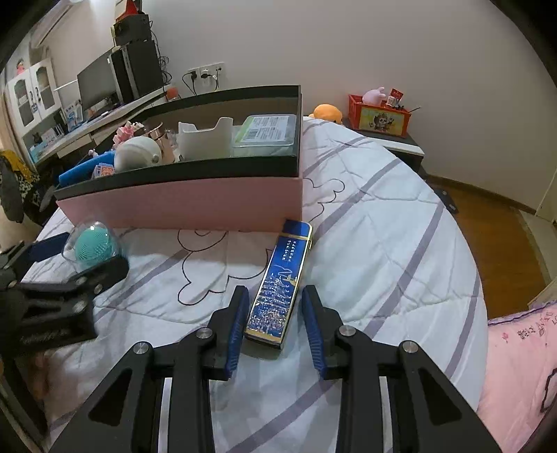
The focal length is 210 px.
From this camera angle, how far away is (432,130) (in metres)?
1.011

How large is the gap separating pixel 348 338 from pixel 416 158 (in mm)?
1137

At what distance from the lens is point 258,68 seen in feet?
3.093

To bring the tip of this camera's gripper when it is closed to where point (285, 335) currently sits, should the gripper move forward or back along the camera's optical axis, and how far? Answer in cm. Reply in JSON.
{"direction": "back", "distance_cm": 2.7}

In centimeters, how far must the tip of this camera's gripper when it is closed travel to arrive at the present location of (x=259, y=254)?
3.0

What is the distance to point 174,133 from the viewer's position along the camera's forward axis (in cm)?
29.9

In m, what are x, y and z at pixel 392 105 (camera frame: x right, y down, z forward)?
(0.665, -0.746, 0.893)

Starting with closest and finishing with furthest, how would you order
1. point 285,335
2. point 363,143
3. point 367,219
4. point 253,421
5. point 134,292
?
point 253,421
point 285,335
point 134,292
point 367,219
point 363,143

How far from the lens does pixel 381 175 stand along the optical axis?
184 mm

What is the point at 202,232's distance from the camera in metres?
0.155

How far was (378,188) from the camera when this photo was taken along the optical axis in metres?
0.171

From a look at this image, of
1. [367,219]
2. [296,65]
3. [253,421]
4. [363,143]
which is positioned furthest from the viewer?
[296,65]

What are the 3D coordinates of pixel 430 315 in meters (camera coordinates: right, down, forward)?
(0.093, 0.046, 0.096)

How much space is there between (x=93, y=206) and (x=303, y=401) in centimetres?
22.7

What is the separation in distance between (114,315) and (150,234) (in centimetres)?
7.5

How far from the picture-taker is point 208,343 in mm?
72

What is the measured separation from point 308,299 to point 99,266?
132 mm

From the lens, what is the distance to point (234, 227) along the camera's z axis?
0.492ft

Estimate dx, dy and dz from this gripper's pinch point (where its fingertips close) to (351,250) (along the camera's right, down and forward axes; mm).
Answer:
(49, -29, 3)

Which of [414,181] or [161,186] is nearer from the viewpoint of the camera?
[161,186]

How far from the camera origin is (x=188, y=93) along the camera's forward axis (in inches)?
42.01

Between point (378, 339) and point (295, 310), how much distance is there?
0.158ft

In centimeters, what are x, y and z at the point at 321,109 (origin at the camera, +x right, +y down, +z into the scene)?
(22.7, -62.2, 88.1)

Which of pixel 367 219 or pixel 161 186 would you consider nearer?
pixel 161 186

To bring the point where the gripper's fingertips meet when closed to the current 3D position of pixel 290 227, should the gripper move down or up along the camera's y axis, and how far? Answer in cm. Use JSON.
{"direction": "up", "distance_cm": 4.4}

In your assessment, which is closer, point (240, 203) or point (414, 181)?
point (240, 203)

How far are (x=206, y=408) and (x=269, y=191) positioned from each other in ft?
0.364
